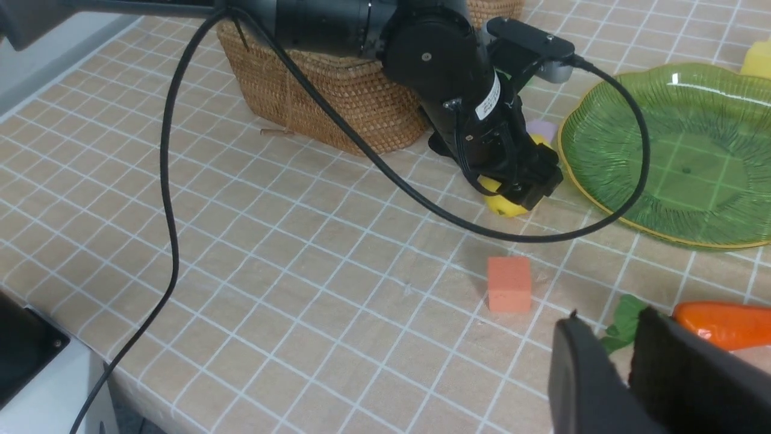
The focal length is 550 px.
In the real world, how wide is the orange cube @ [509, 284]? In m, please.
Looks like 0.036 m.

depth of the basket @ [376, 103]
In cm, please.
Close to 58.3 cm.

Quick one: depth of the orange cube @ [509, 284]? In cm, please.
46.0 cm.

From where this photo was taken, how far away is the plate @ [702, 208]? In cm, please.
52.0 cm or so.

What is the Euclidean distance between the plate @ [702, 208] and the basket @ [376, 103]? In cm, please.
They're about 33.8 cm apart.

